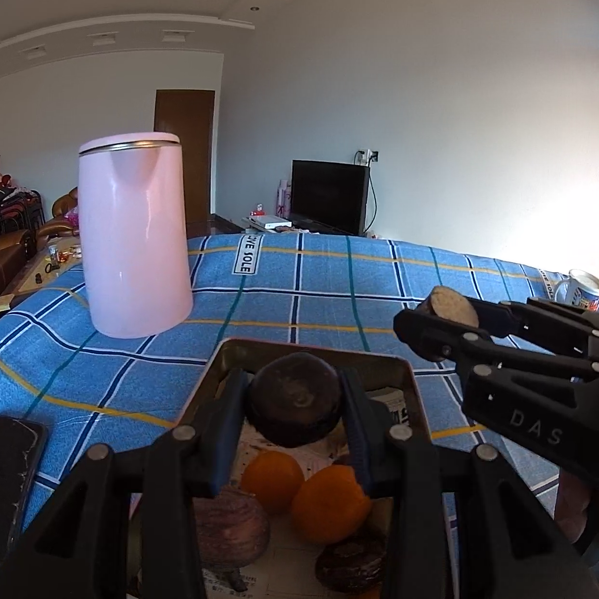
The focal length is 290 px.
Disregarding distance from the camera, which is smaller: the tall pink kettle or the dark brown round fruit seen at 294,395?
The dark brown round fruit
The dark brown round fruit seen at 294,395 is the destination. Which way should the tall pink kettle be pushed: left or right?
Right
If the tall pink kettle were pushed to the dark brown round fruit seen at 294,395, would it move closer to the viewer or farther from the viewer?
Closer
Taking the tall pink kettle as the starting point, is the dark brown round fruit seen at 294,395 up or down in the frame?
Down
